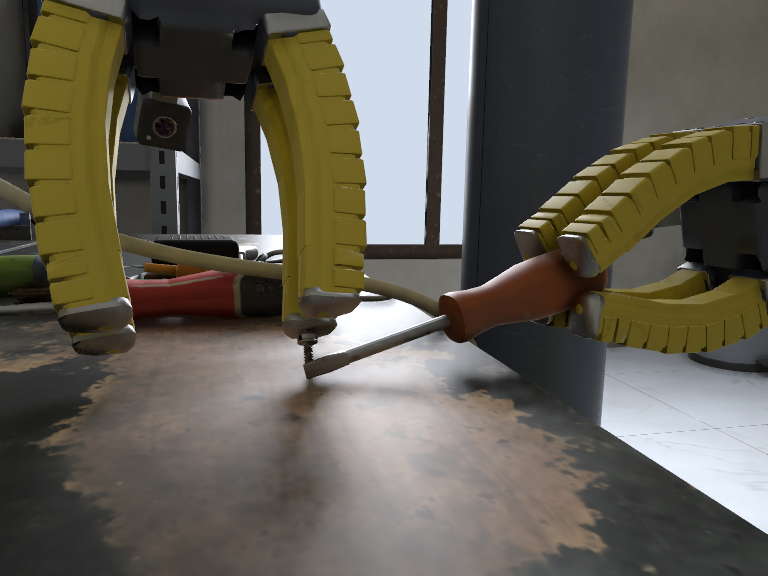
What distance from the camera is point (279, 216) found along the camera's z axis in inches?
69.97

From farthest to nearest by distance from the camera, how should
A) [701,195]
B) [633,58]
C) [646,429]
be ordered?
[633,58] → [646,429] → [701,195]

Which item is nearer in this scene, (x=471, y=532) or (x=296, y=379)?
(x=471, y=532)

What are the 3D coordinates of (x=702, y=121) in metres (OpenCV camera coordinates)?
(1.046, -0.547, 2.010)

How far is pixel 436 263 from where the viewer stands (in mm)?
1870

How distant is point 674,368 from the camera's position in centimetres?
182.0

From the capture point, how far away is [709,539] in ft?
0.393

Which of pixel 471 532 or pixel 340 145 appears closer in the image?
pixel 471 532

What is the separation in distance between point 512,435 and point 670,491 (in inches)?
1.69

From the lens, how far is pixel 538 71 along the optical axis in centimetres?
53.0

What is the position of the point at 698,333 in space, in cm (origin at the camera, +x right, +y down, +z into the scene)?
(13.9, 2.0, 27.0)

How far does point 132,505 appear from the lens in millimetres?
128

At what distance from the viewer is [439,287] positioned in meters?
1.884

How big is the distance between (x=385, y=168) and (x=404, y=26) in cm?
41.0

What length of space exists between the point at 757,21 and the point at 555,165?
196.7 centimetres

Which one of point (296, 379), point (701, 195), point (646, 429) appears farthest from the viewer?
point (646, 429)

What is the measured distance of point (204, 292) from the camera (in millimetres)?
302

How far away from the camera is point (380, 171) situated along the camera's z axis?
182.6 cm

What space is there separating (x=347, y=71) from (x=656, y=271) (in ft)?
3.953

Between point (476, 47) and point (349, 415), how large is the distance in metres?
0.483

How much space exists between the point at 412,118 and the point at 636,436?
1075mm

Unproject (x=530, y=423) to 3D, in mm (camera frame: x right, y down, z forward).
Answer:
(43, 40, 179)

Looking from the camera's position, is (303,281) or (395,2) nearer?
(303,281)
